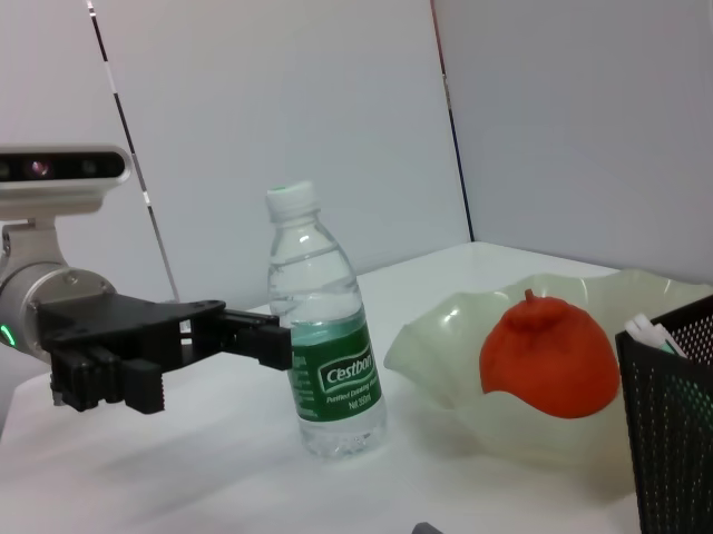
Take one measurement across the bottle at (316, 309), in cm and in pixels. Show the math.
Physical size ≈ 17.6 cm
Opposite edges: (286, 186), (353, 453)
Size in the image = √((353 − 286)² + (453 − 186)²) = 275 px
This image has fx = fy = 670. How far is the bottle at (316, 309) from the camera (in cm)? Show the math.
Distance from the camera = focal length × physical size ÷ size in the image = 670 × 17.6 ÷ 275 = 42.9 cm
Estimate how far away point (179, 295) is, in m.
0.832
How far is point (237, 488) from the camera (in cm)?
43.2
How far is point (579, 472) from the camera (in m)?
0.374
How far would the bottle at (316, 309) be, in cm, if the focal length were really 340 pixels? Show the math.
Distance from the camera = focal length × physical size ÷ size in the image = 340 × 17.6 ÷ 275 = 21.8 cm
